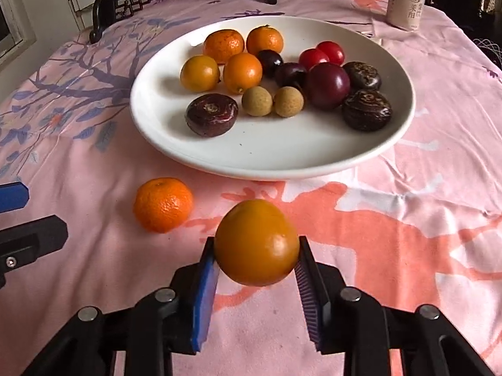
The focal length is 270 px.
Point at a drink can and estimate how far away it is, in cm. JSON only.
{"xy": [406, 4], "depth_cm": 33.1}
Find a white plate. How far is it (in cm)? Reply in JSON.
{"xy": [314, 143], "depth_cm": 20.0}
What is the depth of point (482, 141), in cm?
19.5
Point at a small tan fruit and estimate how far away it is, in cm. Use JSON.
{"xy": [287, 98], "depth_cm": 20.3}
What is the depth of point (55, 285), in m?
0.140
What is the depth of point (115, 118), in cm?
24.5
